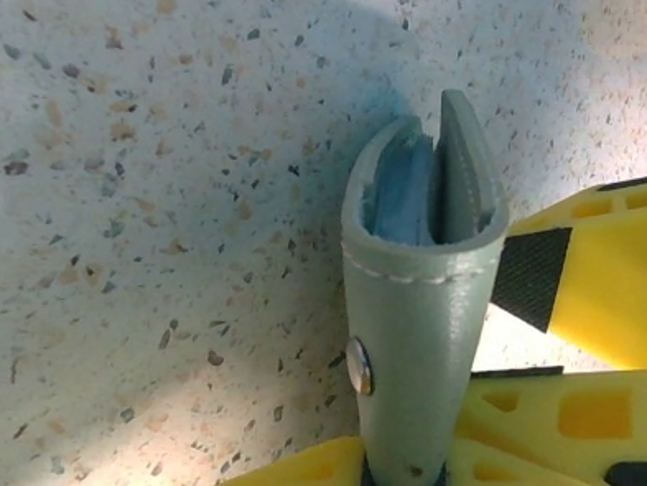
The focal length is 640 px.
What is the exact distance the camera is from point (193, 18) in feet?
0.316

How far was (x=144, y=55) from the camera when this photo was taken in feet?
0.303

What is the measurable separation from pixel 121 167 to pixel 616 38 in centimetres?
18.8

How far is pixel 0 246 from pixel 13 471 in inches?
1.27

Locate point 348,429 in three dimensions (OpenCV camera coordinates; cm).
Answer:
(0.6, 4.3, 14.9)

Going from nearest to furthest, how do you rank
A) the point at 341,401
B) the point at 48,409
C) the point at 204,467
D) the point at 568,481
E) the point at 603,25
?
the point at 568,481, the point at 48,409, the point at 204,467, the point at 341,401, the point at 603,25

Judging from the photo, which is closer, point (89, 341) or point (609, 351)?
point (89, 341)

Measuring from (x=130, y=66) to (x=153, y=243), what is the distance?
0.085 ft

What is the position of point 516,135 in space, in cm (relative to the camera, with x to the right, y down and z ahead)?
(5.4, -3.0, 17.6)

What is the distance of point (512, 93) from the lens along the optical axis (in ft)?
0.554

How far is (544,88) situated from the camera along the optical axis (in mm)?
182

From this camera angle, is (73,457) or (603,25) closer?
(73,457)

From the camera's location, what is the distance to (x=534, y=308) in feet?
0.508

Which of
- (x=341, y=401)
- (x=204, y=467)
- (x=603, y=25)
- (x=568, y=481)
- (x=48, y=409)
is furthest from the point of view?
(x=603, y=25)

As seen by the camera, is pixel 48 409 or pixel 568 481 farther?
pixel 48 409

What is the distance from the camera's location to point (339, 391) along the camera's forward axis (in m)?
0.144

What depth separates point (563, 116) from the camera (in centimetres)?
19.5

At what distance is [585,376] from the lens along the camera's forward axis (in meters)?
0.093

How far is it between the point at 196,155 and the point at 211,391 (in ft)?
0.138

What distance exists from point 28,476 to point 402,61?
0.324 feet

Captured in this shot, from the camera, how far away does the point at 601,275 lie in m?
0.146

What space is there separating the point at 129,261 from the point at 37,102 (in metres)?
0.026

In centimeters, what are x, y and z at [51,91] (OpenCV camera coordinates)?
(-3.4, -1.9, 8.5)
